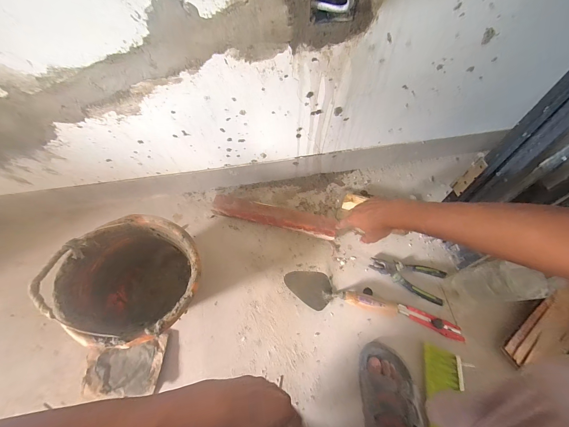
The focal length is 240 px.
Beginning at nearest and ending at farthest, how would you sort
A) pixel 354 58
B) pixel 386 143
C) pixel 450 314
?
pixel 354 58, pixel 450 314, pixel 386 143

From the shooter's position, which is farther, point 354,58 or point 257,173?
point 257,173

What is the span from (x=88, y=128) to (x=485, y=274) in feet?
2.82

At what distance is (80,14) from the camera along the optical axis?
32.6cm

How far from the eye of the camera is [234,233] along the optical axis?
69.6 centimetres

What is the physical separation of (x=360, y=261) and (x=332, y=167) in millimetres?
288

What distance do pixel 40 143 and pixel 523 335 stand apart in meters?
1.12

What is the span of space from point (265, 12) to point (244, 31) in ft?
0.13

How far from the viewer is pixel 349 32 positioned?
0.40 metres

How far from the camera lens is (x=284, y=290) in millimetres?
623

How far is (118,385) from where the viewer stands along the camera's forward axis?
1.718 ft

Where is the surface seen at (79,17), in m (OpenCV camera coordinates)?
(-0.275, -0.263, 0.329)

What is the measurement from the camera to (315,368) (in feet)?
1.82

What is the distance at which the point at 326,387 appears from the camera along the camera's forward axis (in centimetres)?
53.8

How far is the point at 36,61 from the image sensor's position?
37.0 centimetres

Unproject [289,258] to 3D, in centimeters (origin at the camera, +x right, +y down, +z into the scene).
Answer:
(1.3, 12.0, 66.0)

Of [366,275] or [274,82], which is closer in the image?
[274,82]

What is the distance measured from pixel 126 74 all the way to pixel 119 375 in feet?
2.00

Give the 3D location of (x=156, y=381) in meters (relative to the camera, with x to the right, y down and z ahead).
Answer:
(-0.279, 0.367, 0.535)

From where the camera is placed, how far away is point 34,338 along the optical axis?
582 mm

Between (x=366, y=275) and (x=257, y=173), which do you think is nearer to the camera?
(x=366, y=275)

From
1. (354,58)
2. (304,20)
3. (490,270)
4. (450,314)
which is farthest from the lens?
(450,314)

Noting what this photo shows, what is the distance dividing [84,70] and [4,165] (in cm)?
37.0
